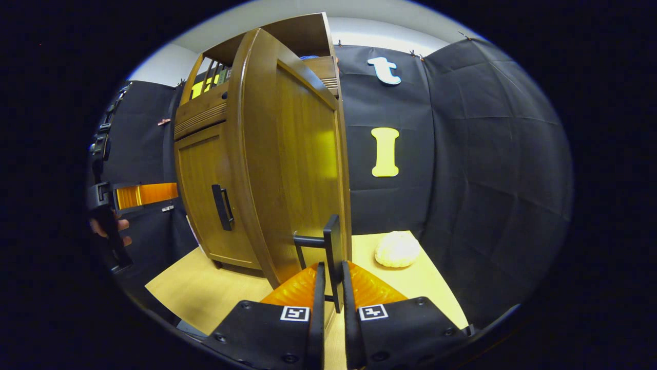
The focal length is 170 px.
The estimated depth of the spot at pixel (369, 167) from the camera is 26.9 inches.
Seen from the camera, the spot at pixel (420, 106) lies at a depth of 24.1 inches.
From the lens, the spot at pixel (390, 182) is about 27.9 inches away.
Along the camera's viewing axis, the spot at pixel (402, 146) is 26.2 inches out.
